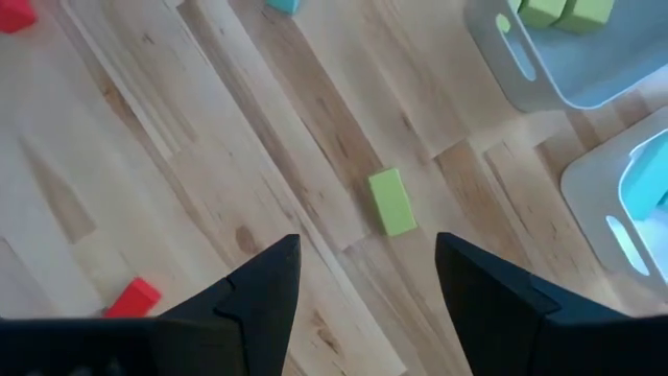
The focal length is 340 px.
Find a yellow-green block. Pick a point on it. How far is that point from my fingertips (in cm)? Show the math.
Where the fingertips would meet: pixel (373, 247), depth ≈ 10.9 cm
Yellow-green block: pixel (391, 202), depth ≈ 31.9 cm
Ahead = object depth - fingertip depth = 31.9 - 10.9 = 21.0 cm
Right of the fingertips ≈ 3.8 cm
Down from the fingertips ≈ -0.6 cm
Straight-line distance = sqrt(ahead^2 + right^2 + down^2) = sqrt(21.0^2 + 3.8^2 + (-0.6)^2) = 21.3 cm
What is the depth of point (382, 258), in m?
0.339
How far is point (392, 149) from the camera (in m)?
0.331
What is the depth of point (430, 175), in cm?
33.4
